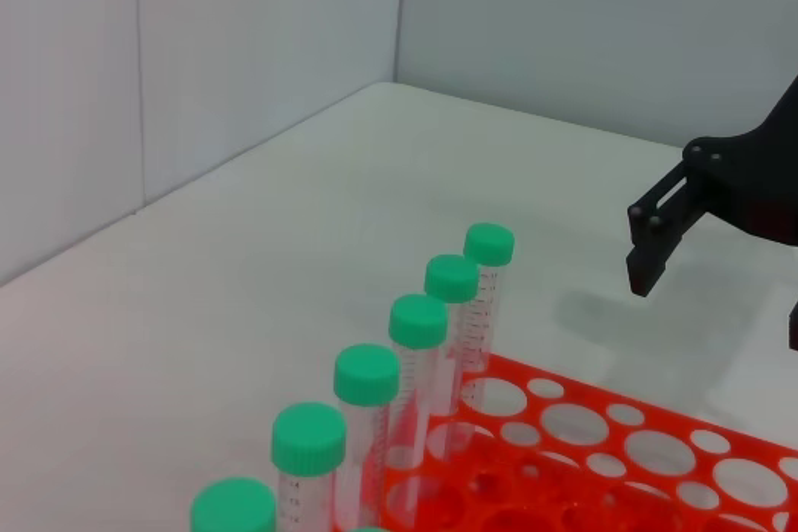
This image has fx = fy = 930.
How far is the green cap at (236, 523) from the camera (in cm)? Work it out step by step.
Real size ≈ 1.9 cm
Opposite edges: (191, 523), (274, 523)
Apparent size = 274 - 191 = 83 px
Distance = focal length · real size / apparent size = 930 · 1.9 / 83 = 21.3 cm
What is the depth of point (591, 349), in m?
0.524
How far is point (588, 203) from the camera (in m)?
0.712
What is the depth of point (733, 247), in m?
0.675
